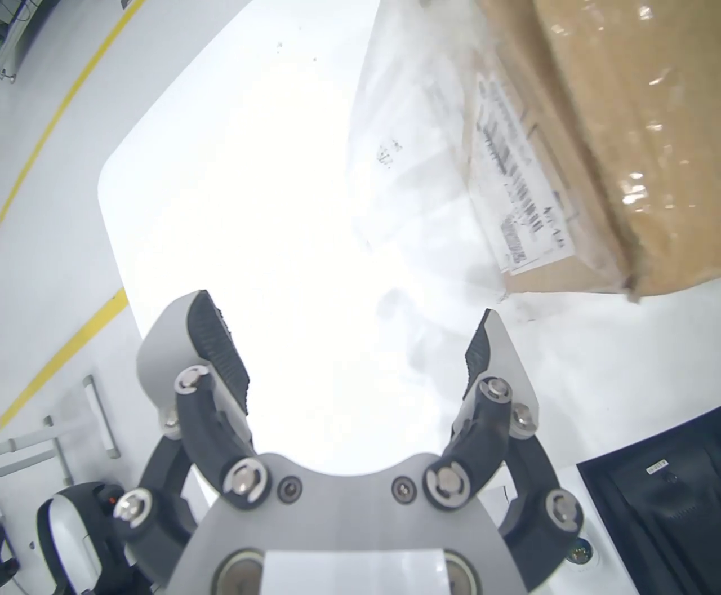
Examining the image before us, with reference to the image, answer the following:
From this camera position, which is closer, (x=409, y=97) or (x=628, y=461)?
(x=409, y=97)

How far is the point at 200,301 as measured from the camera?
0.322ft

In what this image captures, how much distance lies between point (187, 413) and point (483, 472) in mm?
79

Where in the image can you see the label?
(518, 191)

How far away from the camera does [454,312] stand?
0.776 feet

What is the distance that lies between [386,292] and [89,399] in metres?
1.884

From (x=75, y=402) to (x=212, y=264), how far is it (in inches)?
76.79

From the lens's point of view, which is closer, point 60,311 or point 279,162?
point 279,162

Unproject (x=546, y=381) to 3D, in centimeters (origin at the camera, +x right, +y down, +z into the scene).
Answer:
(16.0, 6.6, 21.3)

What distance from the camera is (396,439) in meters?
0.256

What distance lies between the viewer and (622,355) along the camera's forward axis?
19.5 cm

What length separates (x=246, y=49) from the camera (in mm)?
302

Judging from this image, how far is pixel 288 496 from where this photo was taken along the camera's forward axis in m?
0.058

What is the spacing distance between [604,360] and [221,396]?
0.875ft

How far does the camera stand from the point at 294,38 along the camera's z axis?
28.0 cm

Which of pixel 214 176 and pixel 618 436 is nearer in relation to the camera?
pixel 618 436

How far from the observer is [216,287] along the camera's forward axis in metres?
0.326

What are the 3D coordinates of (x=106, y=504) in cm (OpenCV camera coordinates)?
(-111.6, 93.2, 111.2)
